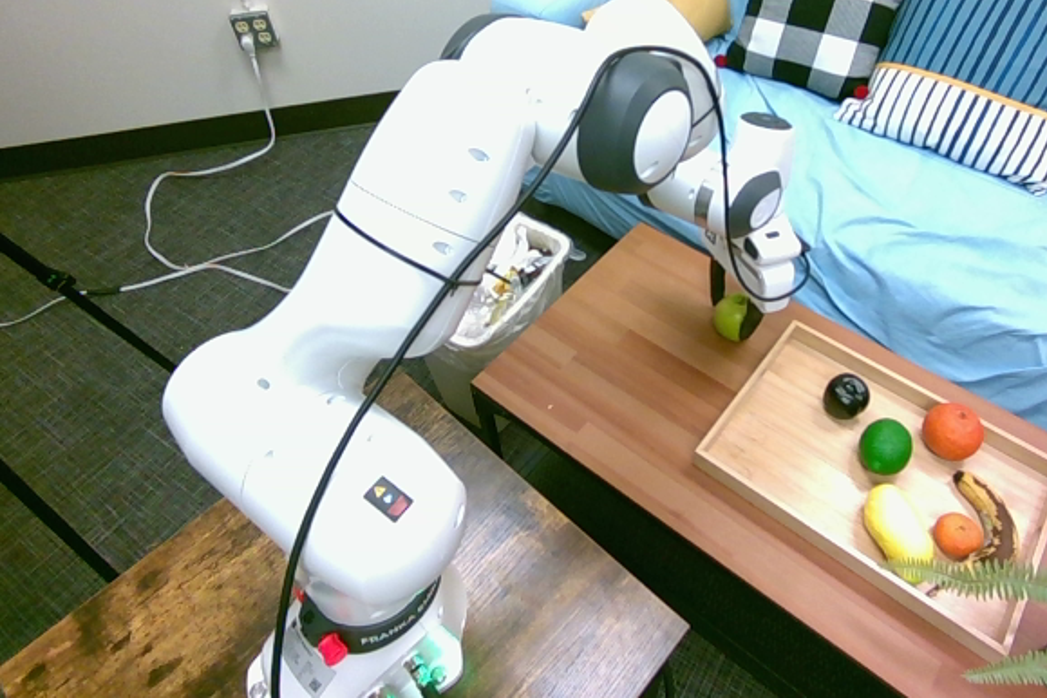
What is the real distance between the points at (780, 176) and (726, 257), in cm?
20.2
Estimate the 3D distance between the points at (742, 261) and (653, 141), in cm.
56.2
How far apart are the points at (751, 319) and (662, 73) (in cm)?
61.7
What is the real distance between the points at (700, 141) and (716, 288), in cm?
49.3
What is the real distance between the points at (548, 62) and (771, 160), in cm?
45.3
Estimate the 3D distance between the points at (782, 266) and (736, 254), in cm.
9.0
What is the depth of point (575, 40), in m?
0.531
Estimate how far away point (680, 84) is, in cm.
50.8
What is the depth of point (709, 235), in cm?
110.8
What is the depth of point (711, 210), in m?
0.875
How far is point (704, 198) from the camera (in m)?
0.877
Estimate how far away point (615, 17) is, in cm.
60.4
